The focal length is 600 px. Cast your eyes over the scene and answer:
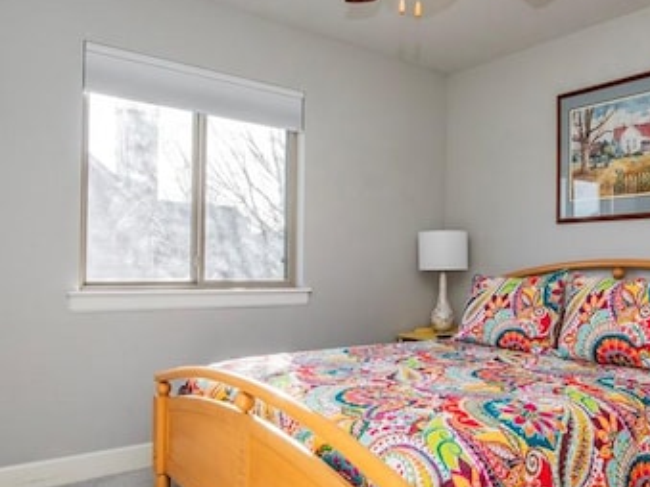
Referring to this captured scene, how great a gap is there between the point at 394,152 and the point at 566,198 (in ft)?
4.04

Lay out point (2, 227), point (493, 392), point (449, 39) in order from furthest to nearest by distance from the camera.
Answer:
1. point (449, 39)
2. point (2, 227)
3. point (493, 392)

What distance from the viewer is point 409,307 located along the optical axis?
417 cm

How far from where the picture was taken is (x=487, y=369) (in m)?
2.37

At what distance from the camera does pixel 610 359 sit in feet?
8.14

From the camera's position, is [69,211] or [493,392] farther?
[69,211]

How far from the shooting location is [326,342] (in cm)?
379

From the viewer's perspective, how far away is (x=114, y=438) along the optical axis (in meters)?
3.15

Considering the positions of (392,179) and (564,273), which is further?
(392,179)

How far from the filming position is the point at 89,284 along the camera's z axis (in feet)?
10.5

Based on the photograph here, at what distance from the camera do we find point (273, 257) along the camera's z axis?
3.76m

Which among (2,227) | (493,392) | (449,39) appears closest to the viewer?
(493,392)

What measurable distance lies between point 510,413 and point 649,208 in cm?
198

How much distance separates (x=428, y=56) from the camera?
4.07 m

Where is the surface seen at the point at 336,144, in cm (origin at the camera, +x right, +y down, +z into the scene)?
(9, -63, 388)

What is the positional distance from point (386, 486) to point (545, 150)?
2906 mm

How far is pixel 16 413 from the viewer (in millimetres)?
2923

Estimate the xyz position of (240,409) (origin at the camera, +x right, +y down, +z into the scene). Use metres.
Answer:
(-0.27, 0.56, 2.03)

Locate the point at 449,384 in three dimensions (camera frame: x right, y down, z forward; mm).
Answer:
(452, 507, 2076)

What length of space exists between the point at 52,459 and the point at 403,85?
308 centimetres

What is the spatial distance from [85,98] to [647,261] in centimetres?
301

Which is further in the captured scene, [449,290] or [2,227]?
[449,290]

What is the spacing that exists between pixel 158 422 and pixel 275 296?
1.17 m
